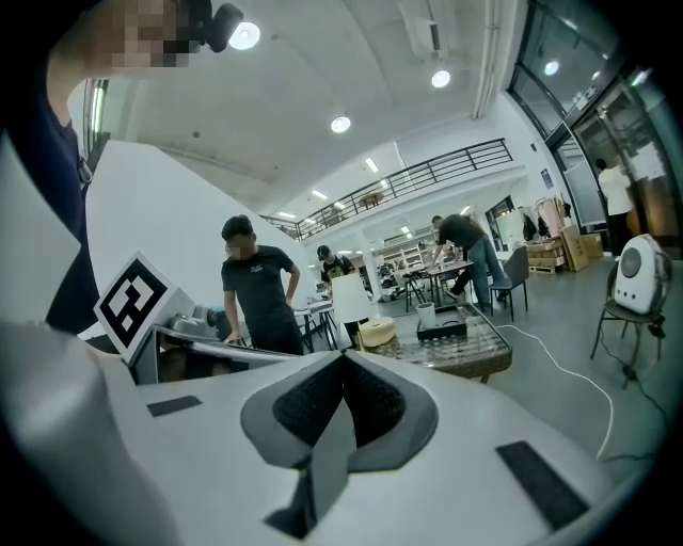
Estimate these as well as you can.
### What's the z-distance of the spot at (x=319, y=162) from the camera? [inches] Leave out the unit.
200.4

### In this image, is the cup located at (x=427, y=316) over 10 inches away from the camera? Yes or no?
Yes.

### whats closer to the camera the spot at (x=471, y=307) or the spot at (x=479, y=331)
spot at (x=479, y=331)

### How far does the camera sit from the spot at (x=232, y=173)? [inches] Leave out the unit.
185.7

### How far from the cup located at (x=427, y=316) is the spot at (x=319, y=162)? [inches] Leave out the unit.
242.5

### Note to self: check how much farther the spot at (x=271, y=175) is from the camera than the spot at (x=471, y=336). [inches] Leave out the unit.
187.2

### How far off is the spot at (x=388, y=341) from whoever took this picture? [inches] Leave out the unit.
30.1

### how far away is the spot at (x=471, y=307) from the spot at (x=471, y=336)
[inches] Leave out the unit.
12.7

